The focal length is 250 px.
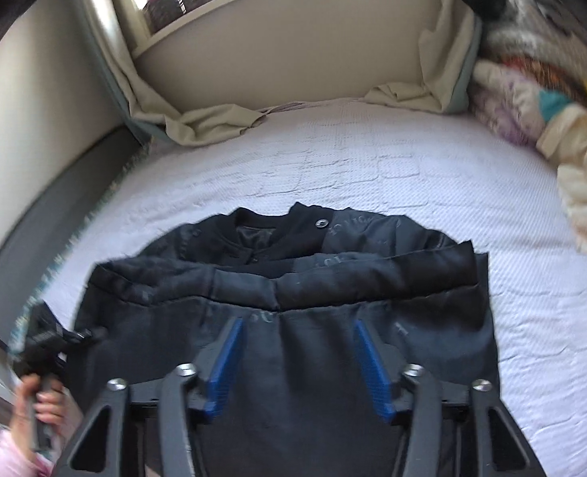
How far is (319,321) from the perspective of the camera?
16.4 centimetres

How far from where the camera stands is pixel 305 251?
298 millimetres

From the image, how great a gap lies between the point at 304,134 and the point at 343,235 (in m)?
0.42

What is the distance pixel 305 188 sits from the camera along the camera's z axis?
0.43m

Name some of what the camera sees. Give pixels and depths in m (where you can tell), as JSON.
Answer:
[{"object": "bed", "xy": [401, 174], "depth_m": 0.381}, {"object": "window sill", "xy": [168, 29]}]

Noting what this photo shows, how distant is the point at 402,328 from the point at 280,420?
98 mm

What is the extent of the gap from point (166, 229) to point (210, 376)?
0.47m

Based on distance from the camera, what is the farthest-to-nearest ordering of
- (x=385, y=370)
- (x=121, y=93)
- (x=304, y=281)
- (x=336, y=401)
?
(x=121, y=93)
(x=304, y=281)
(x=336, y=401)
(x=385, y=370)

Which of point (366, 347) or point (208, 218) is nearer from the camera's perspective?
point (366, 347)

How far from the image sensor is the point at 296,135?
614 mm

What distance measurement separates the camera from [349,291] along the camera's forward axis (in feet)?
0.53

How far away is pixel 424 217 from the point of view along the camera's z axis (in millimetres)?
304

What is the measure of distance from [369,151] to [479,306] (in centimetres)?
40.4

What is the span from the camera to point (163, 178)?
2.264ft

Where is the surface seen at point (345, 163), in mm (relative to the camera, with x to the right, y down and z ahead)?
(98, -145, 452)

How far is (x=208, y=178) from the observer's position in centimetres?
57.3

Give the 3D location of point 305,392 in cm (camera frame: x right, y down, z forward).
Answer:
(0.7, 9.6, 13.3)

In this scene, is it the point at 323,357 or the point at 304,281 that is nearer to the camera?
the point at 323,357
